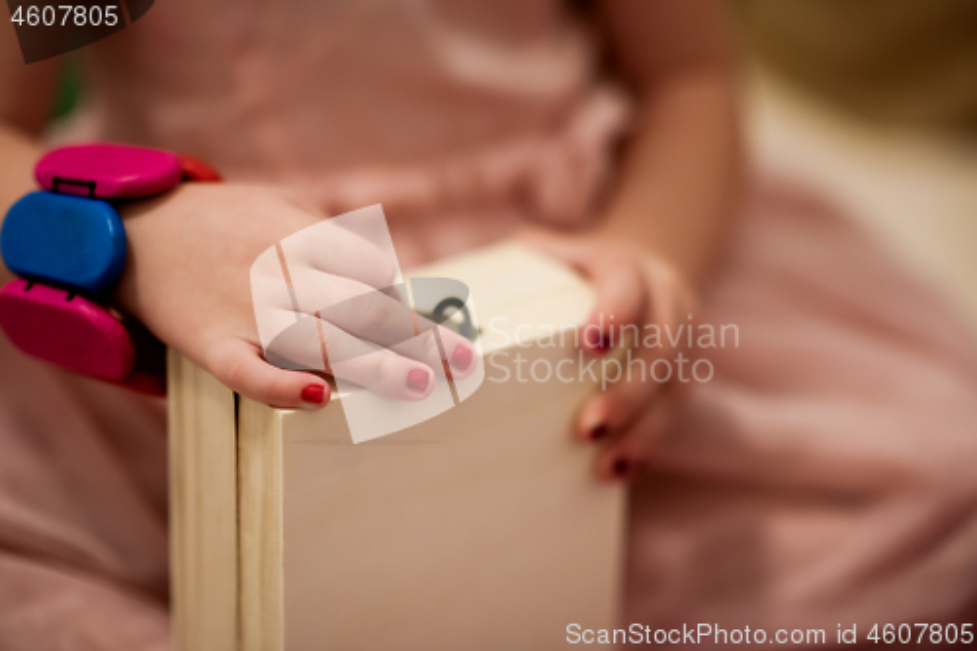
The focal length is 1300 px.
Q1. Need depth of the pink bead at 108,171 from the camera. Use inches. Leave out the unit.
A1. 13.7

Q2. How long does the pink bead at 108,171 measure from end to end (inches)? Leave out the unit.
A2. 1.6

